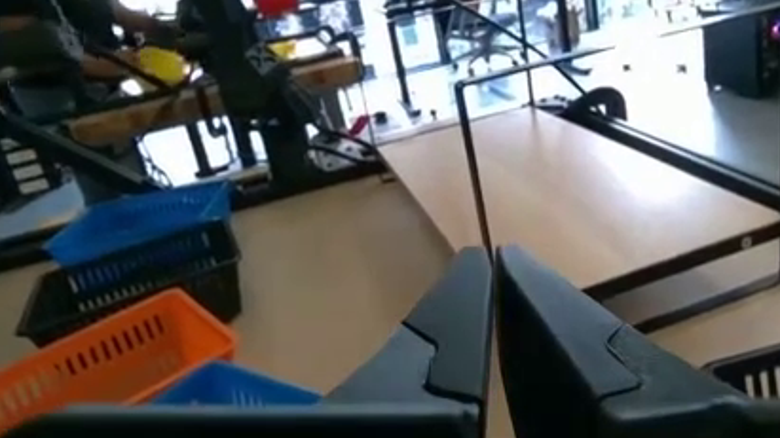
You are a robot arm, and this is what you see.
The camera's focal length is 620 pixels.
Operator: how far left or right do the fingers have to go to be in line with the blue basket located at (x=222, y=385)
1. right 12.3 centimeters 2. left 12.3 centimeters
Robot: 2.
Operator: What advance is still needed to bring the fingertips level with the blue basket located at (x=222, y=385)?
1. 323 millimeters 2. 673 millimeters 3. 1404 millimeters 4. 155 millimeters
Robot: 4.
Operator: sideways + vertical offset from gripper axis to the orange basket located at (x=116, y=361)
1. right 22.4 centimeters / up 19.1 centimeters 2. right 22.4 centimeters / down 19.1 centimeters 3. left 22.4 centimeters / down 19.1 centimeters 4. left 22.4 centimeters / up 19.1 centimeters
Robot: 3.
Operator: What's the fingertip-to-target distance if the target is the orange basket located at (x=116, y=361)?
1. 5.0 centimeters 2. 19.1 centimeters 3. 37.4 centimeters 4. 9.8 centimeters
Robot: 3.
